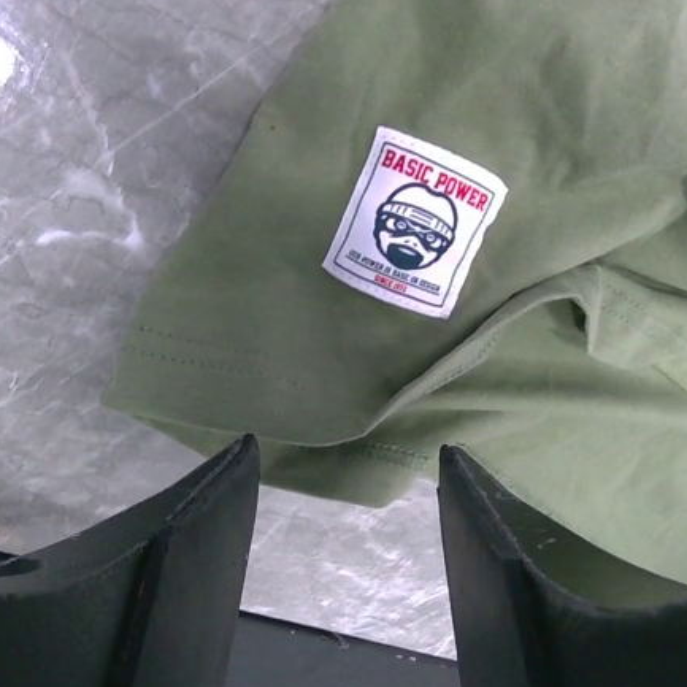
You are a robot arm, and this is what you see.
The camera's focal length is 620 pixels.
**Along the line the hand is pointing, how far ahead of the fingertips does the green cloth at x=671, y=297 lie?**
The along-axis distance from the fingertips to the green cloth at x=671, y=297 works out to 7.3 cm.

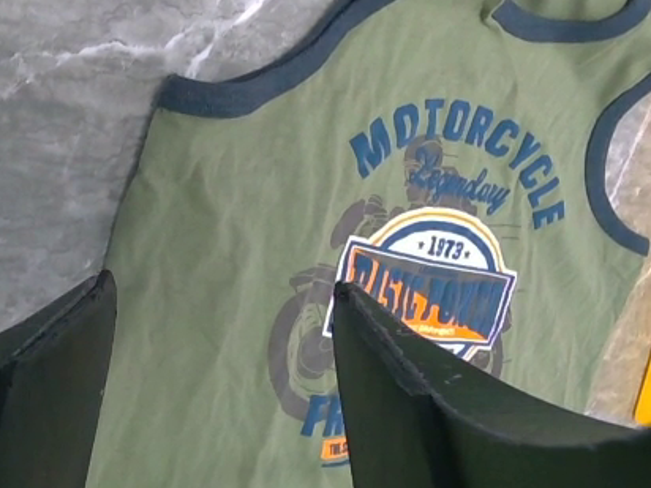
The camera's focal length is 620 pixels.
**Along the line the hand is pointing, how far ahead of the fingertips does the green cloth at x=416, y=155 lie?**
The along-axis distance from the fingertips to the green cloth at x=416, y=155 works out to 20.2 cm.

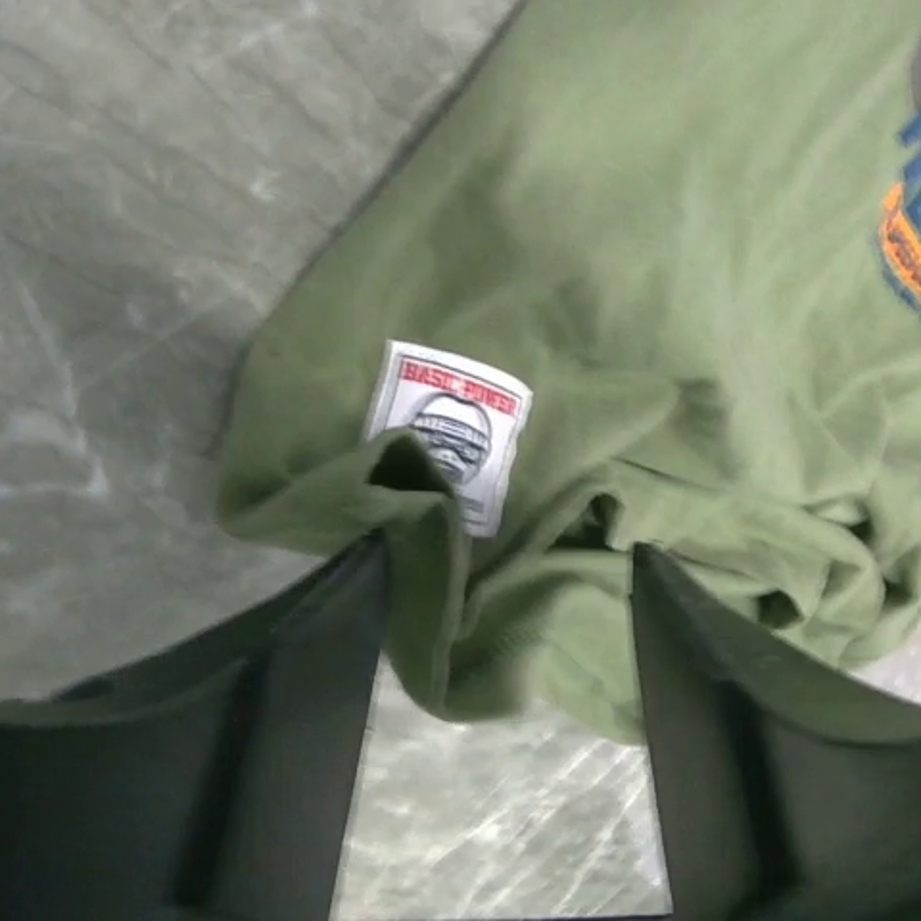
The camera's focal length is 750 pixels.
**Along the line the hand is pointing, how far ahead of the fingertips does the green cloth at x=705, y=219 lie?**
The along-axis distance from the fingertips to the green cloth at x=705, y=219 works out to 10.8 cm.

